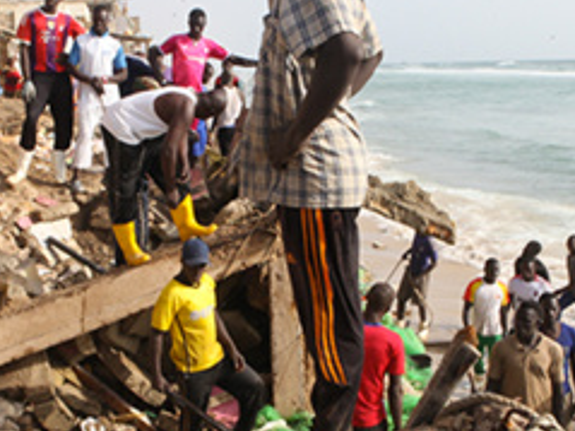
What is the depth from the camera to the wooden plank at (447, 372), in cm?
309.8
